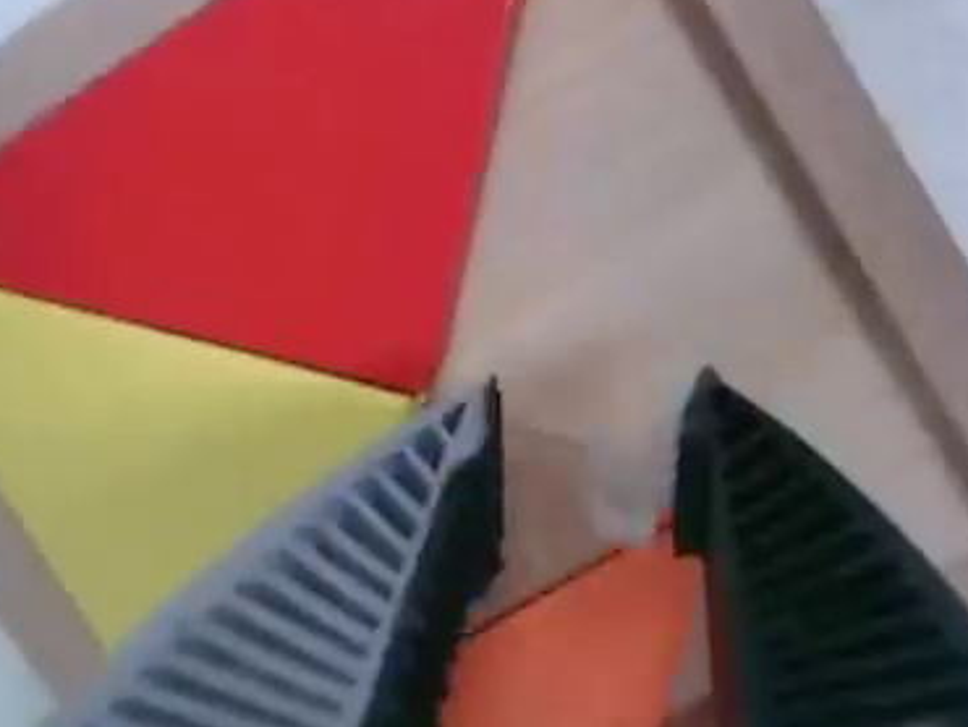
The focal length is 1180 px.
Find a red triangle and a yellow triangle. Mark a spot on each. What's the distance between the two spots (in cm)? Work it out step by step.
Red triangle: at (262, 186), depth ≈ 13.0 cm
Yellow triangle: at (134, 443), depth ≈ 13.6 cm
Gap in the image plane ≈ 3.3 cm
Depth gap = 13.6 - 13.0 = 0.6 cm
Distance = sqrt(gap in the image plane^2 + depth gap^2) = sqrt(3.3^2 + 0.6^2) = 3.4 cm
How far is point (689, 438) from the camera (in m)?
0.121
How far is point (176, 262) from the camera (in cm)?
13.2
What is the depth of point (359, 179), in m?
0.129
